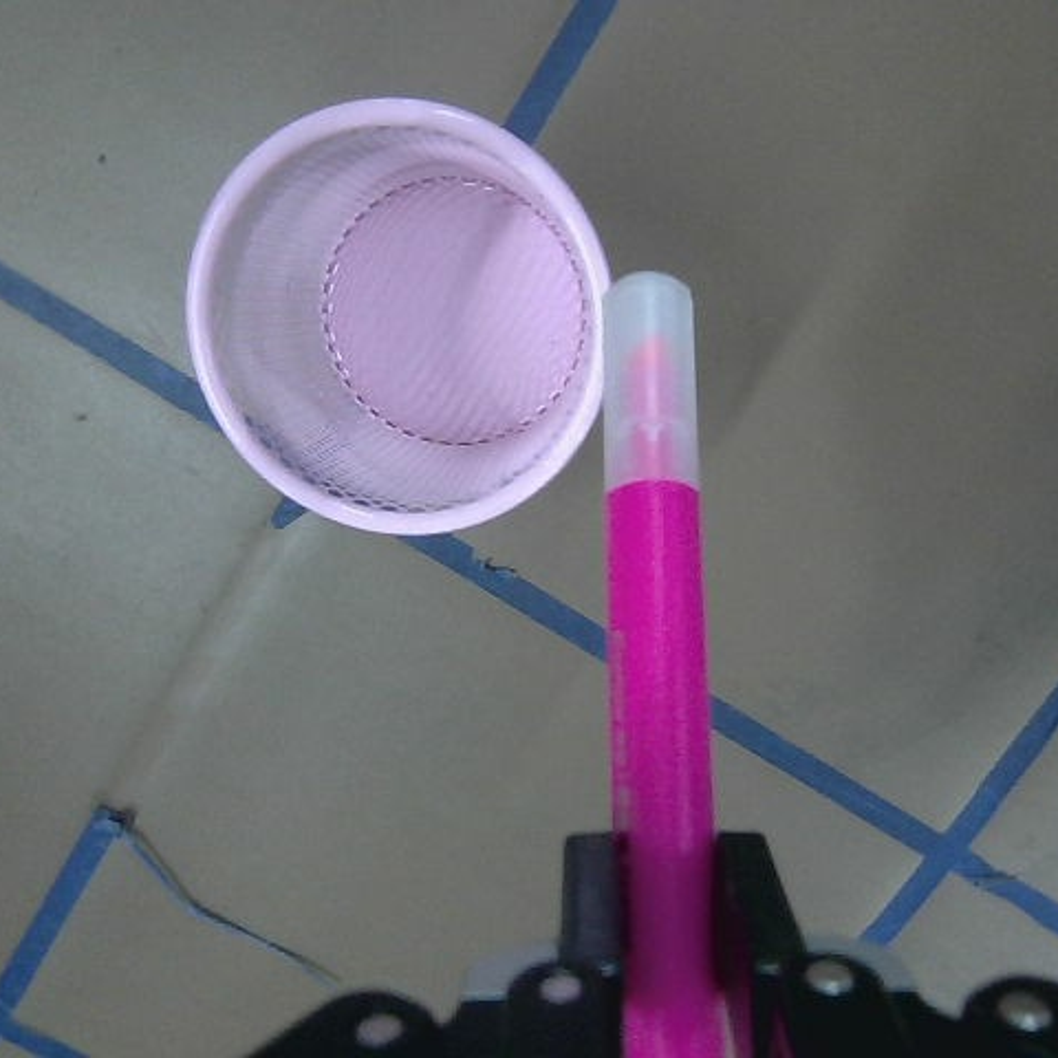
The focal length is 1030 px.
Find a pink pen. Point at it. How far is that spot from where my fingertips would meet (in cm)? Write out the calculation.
Where the fingertips would meet: pixel (663, 898), depth ≈ 16.0 cm
Pink pen: pixel (660, 699), depth ≈ 15.6 cm
Ahead = object depth − fingertip depth = 15.6 − 16.0 = -0.4 cm
Right of the fingertips ≈ -0.1 cm
Down from the fingertips ≈ -3.2 cm
Distance = √(ahead² + right² + down²) = √((-0.4)² + (-0.1)² + (-3.2)²) = 3.2 cm
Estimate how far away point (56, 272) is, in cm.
31.0
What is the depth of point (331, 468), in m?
0.242
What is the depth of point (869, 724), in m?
0.342
